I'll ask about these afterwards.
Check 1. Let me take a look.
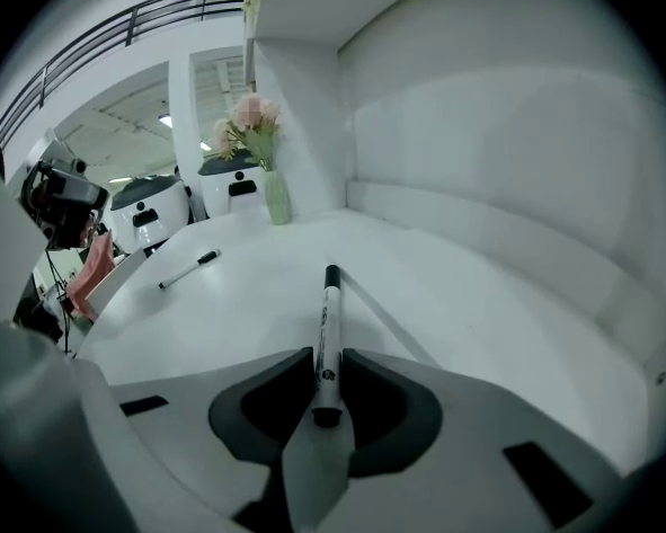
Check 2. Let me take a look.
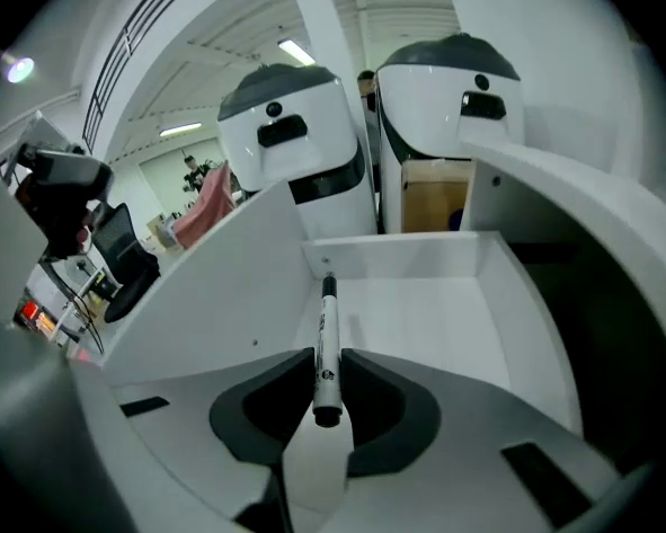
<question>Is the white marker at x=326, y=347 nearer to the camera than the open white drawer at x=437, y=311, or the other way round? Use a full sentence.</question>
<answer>Measured from the camera, the closer of the open white drawer at x=437, y=311 and the white marker at x=326, y=347 is the white marker.</answer>
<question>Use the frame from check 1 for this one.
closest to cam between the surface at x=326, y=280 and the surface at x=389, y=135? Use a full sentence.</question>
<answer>Comparing the surface at x=326, y=280 and the surface at x=389, y=135, the smaller distance from the camera belongs to the surface at x=326, y=280.</answer>
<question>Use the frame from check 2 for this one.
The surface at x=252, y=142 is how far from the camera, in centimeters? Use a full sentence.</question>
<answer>From the lens, the surface at x=252, y=142 is about 48.0 centimetres away.</answer>
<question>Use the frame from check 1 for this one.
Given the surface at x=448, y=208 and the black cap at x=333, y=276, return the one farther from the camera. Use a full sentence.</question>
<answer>Between the surface at x=448, y=208 and the black cap at x=333, y=276, the one lying at greater depth is the surface at x=448, y=208.</answer>
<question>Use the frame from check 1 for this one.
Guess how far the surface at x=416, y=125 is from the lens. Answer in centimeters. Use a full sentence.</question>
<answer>Looking through the camera, the surface at x=416, y=125 is about 25.0 centimetres away.</answer>
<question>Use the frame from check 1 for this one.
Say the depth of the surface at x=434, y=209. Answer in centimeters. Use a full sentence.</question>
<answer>From the lens, the surface at x=434, y=209 is about 27.7 centimetres away.</answer>
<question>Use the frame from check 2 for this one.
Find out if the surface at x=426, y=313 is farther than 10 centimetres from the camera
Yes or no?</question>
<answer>Yes.</answer>
